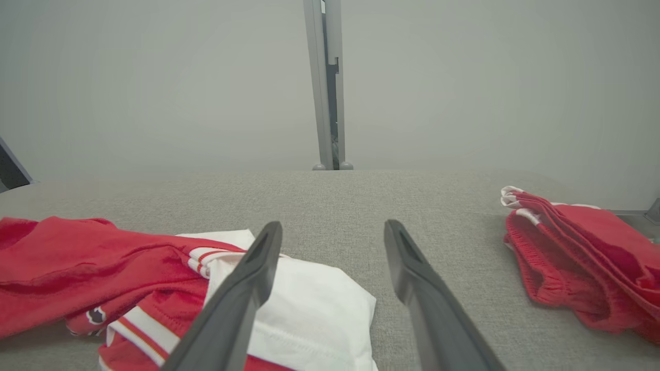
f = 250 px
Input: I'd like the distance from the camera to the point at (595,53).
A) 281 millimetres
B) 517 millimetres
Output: B) 517 millimetres
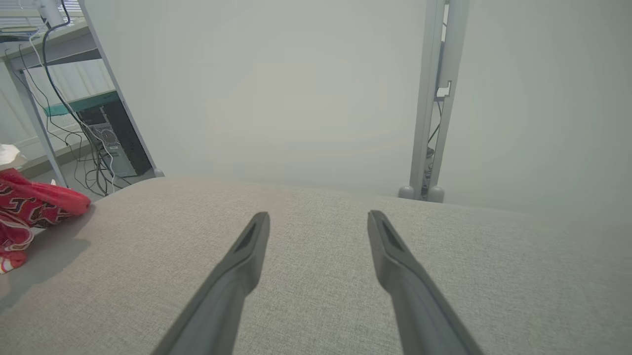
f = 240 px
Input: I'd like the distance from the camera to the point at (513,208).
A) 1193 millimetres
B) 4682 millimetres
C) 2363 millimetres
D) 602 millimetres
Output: D) 602 millimetres
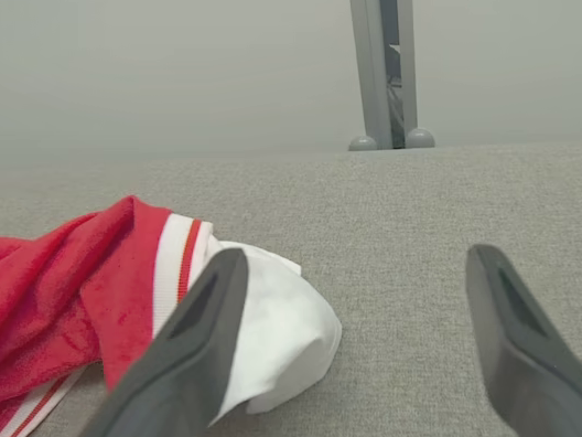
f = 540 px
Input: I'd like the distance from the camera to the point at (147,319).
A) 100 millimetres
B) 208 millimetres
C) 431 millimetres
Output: B) 208 millimetres
